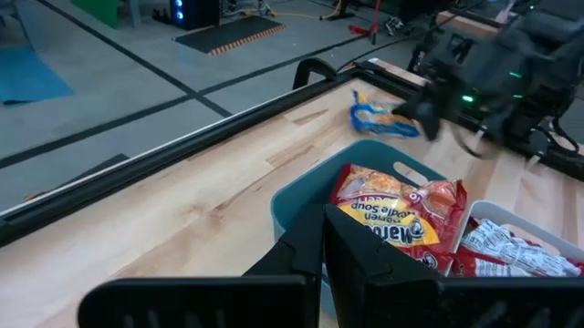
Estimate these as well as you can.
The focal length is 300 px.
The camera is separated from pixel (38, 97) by 180 cm.
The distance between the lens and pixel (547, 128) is 60 cm.
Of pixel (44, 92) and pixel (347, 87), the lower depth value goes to pixel (347, 87).
